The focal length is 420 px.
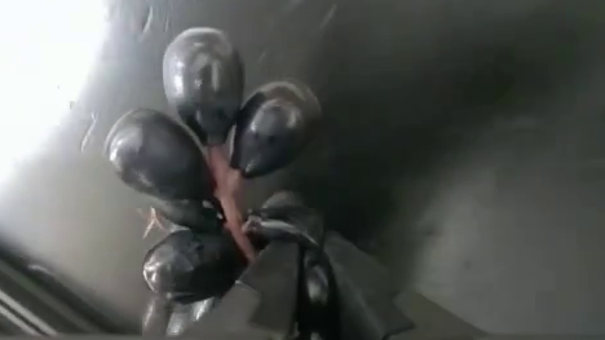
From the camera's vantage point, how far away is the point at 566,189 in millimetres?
118

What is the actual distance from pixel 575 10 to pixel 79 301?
24.7cm

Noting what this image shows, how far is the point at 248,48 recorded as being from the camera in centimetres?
13.5

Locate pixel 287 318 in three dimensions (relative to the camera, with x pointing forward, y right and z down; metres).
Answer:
(0.062, -0.002, 0.022)

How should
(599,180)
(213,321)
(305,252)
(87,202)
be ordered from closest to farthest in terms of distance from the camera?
(213,321) < (305,252) < (599,180) < (87,202)

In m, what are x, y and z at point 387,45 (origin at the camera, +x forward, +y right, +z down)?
(0.120, 0.023, -0.035)

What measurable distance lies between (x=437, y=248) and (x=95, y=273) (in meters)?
0.167

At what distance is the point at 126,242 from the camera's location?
0.620 feet

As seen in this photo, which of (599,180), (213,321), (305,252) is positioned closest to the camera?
(213,321)

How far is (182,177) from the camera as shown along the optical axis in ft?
0.336

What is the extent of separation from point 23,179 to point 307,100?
0.172 meters

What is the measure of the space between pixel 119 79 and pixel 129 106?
11mm

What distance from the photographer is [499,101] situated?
0.380ft

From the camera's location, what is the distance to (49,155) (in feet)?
0.612

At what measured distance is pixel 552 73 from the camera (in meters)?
0.110

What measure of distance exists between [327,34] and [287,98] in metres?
0.034

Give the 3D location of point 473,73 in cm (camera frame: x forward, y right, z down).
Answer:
(11.5, 4.5, -2.6)

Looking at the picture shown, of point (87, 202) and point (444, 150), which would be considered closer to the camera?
point (444, 150)

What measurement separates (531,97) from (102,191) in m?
0.167

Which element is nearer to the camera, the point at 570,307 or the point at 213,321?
the point at 213,321

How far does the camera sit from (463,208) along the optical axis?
0.129 m

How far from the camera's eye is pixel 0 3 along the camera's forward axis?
0.164 metres

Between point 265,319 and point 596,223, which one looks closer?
point 265,319
